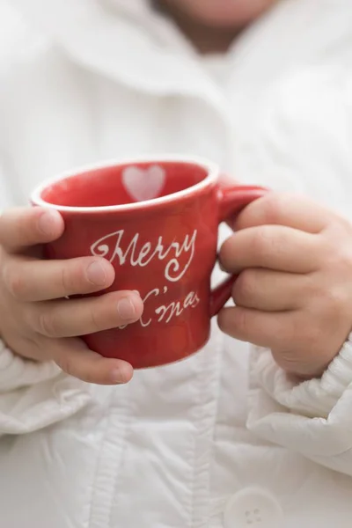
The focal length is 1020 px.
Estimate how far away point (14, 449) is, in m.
0.423
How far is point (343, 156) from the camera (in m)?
0.502
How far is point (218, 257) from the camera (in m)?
0.387
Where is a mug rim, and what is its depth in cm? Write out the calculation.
Location: (134, 205)
Endpoints: (30, 196), (218, 172)
Size in pixels = sqrt((218 - 30)^2 + (196 - 172)^2) = 190 px
True size ≈ 6.9 cm
Distance from the camera = focal length * true size / size in pixels = 1020 * 6.9 / 190 = 37.0 cm
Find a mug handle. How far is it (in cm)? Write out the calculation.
Location: (226, 213)
Endpoints: (214, 316), (240, 186)
Size in pixels = sqrt((240 - 214)^2 + (316 - 186)^2) = 133 px
True size ≈ 4.9 cm
Distance from the camera = focal length * true size / size in pixels = 1020 * 4.9 / 133 = 37.6 cm
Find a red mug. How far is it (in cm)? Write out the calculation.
Location: (150, 246)
Endpoints: (124, 162), (184, 357)
Size in pixels = sqrt((184 - 124)^2 + (357 - 162)^2) = 204 px
True size ≈ 7.2 cm
Distance from the camera = focal length * true size / size in pixels = 1020 * 7.2 / 204 = 36.0 cm
